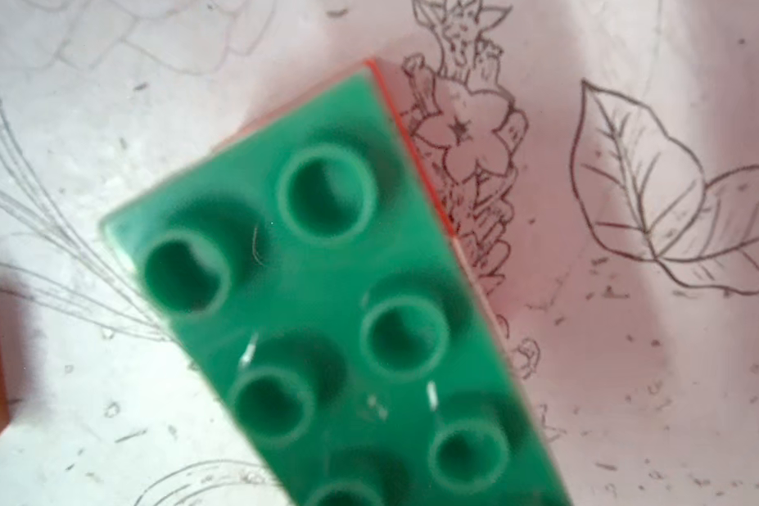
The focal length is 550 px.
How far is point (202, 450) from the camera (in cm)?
13.4
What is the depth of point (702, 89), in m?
0.112
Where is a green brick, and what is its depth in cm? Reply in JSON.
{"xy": [289, 251], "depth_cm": 5.5}
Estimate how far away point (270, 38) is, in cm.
10.4
